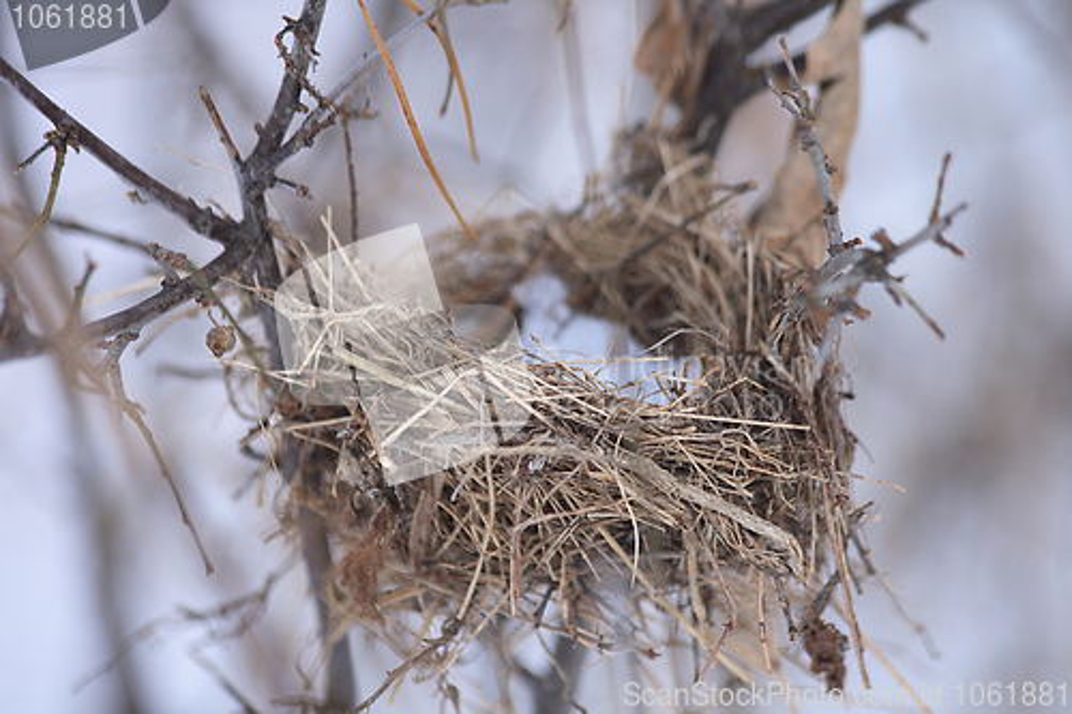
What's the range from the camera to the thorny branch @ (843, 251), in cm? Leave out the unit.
10.9
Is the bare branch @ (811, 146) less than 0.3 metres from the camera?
yes
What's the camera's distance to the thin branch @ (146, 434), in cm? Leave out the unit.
11.8
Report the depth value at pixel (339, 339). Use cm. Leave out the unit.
14.3
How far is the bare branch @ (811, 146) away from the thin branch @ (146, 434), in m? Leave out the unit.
0.115
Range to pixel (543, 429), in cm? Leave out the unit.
14.3
